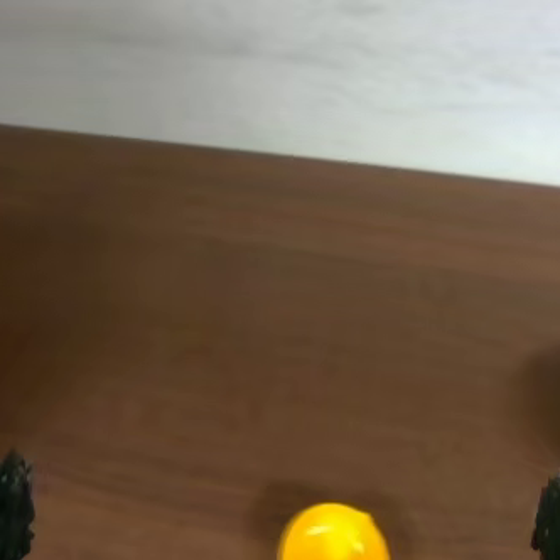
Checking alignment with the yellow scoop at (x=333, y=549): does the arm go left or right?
Right.
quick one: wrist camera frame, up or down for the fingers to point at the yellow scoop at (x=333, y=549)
Down.
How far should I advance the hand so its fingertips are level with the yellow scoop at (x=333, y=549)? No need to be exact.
0.17 m.
